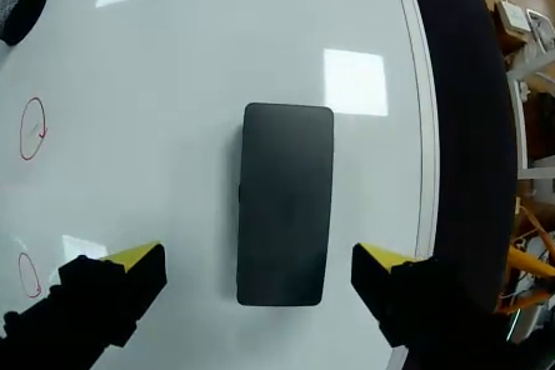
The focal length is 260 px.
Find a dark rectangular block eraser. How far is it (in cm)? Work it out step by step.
Position in the image: (289, 139)
Opposite edges: (239, 203), (330, 207)
Apparent size = sqrt((330 - 239)^2 + (207 - 203)^2) = 91 px
Physical size ≈ 4.8 cm
Distance from the camera = focal length * physical size / apparent size = 260 * 4.8 / 91 = 13.7 cm
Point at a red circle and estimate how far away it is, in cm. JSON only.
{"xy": [28, 158], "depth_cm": 18.2}
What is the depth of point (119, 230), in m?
0.172
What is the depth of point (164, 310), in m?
0.167
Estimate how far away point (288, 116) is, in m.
0.139
